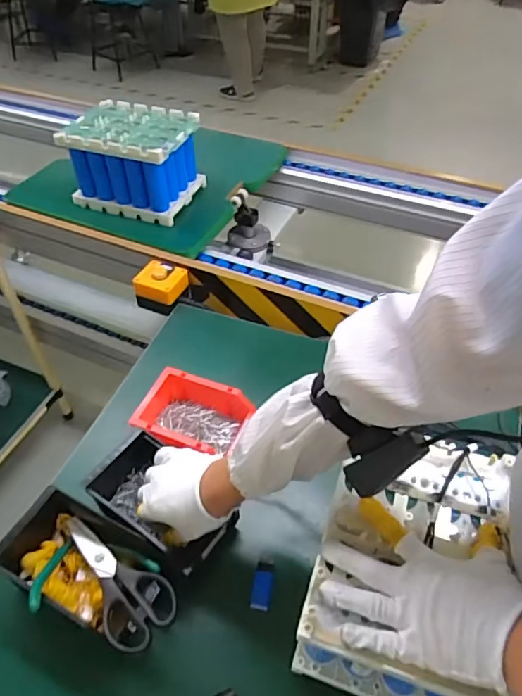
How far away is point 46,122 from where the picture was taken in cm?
175.3

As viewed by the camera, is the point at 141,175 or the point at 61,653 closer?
the point at 61,653

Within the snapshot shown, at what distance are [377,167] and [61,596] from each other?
119.9cm

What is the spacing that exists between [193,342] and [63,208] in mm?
522

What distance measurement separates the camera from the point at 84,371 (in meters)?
1.815

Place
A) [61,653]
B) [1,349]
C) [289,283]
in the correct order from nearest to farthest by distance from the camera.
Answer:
[61,653], [289,283], [1,349]

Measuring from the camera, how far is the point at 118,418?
81.9 centimetres

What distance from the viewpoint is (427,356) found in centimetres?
35.8

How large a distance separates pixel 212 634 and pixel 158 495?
0.166 metres

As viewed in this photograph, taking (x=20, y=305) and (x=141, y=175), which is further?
(x=20, y=305)

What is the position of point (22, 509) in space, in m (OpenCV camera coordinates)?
(-0.816, 0.552, 1.734)

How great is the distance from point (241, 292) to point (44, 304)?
2.776 feet

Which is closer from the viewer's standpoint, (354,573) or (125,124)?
(354,573)

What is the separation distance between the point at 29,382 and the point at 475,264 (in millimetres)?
1681

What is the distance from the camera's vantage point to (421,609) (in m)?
0.426

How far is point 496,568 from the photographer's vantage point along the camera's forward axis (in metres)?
0.439

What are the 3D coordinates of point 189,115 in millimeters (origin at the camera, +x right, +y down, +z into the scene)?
(-161, -521, 1127)

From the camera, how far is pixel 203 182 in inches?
47.92

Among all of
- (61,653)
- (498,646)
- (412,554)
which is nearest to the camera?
(498,646)

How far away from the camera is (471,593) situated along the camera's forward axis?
40.9cm

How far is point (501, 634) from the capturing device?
38.4cm

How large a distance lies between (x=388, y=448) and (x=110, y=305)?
6.900ft

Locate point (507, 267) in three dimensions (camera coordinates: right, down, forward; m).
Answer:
(0.151, -0.050, 0.309)
